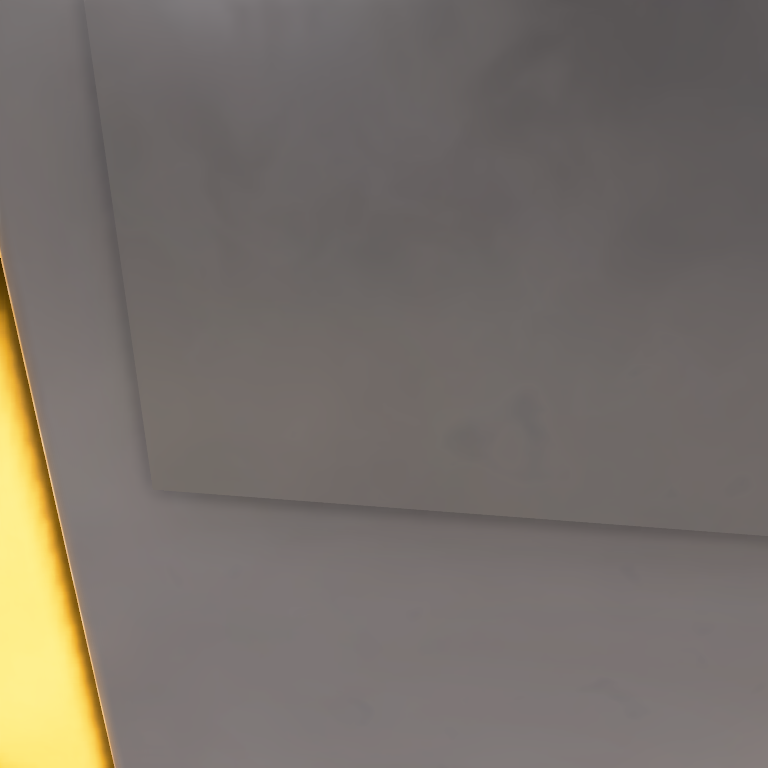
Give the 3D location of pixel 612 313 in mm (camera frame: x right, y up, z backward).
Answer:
(74, 23, -174)

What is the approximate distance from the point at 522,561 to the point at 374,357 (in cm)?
12.6

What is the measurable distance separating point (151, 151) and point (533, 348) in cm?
13.7

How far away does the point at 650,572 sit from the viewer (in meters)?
0.241

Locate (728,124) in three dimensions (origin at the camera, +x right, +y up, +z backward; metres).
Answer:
(0.098, 0.074, -0.152)

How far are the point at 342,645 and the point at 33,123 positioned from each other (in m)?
0.259

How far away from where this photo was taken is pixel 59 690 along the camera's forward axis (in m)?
0.298

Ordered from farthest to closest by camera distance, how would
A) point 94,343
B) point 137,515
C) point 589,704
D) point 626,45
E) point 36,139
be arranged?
1. point 589,704
2. point 137,515
3. point 94,343
4. point 36,139
5. point 626,45

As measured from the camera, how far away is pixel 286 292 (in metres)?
0.179

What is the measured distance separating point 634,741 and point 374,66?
335 mm

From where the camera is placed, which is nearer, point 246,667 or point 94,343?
point 94,343

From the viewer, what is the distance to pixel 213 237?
0.174 m

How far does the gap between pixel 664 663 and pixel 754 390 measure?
0.156 meters

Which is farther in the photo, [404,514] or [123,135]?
[404,514]

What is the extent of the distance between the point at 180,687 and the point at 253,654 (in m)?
0.051

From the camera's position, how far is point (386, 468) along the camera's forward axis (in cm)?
20.1

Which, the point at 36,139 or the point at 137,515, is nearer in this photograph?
the point at 36,139

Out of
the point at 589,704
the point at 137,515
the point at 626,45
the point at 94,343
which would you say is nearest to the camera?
the point at 626,45

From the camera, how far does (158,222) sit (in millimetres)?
173

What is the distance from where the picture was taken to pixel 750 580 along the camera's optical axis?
23.9cm

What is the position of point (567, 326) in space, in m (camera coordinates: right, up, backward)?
(0.060, 0.019, -0.177)

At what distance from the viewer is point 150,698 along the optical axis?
0.295 m

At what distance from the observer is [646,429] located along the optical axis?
188mm
